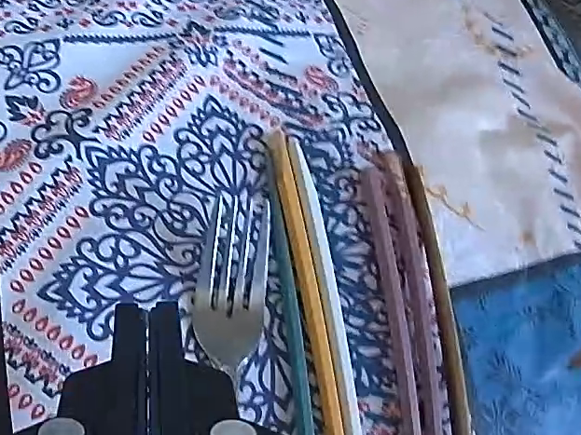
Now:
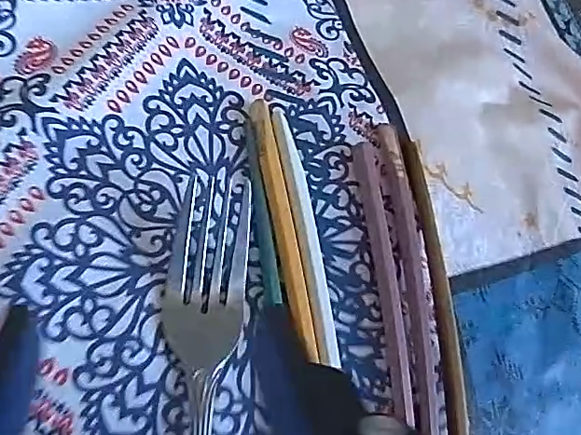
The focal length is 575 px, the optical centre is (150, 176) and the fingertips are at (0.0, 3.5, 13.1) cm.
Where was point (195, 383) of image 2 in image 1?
[221, 377]
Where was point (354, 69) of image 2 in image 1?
[362, 102]
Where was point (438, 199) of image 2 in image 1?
[439, 217]
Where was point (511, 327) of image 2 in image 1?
[509, 333]
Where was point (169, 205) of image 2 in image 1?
[198, 222]
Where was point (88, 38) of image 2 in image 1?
[124, 77]
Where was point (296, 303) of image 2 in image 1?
[310, 308]
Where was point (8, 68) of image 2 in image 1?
[54, 103]
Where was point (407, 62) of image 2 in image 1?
[412, 99]
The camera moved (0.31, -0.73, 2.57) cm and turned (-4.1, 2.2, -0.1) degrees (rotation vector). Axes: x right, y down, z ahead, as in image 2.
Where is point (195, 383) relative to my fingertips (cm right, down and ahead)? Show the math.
Match in image 1: (221, 377)
Lens distortion: small
Corrected for the turn = (221, 377) rotated by (4.1, -2.2, 0.1) degrees = (197, 331)
Parallax in y = 331 - 383 = -52 px
Pixels from centre = 331 - 176 = 155 px
Depth = (focal length × move down - pixels from centre × move ahead) / parallax = (575 × (-0.73) - 155 × 2.57) / (-52) = (-419.75 - 398.35) / (-52) = -818.1 / (-52) = 15.7 cm
Right of the camera ≈ 1.3 cm
Down from the camera ≈ 5.9 cm
From the fingertips = (right, down, depth) - fingertips = (1.3, 5.9, 15.7) - (0.0, 3.5, 13.1) = (1.3, 2.4, 2.6) cm
Between the fingers? no
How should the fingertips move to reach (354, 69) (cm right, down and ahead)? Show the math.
Match in image 1: (362, 102)
Lens distortion: significant, but it mostly cancels in the depth
Corrected for the turn = (362, 102) rotated by (4.1, -2.2, 0.1) degrees = (340, 61)
Parallax in x = 340 - 354 = -14 px
Pixels from centre = 340 - 150 = 190 px
Depth = (focal length × move right - pixels from centre × move ahead) / parallax = (575 × 0.31 - 190 × 2.57) / (-14) = (178.25 - 488.3) / (-14) = -310.05 / (-14) = 22.1 cm
Right of the camera ≈ 8.3 cm
Down from the camera ≈ -4.4 cm
From the fingertips = (right, down, depth) - fingertips = (8.3, -4.4, 22.1) - (0.0, 3.5, 13.1) = (8.3, -7.9, 9.0) cm
Between the fingers? no
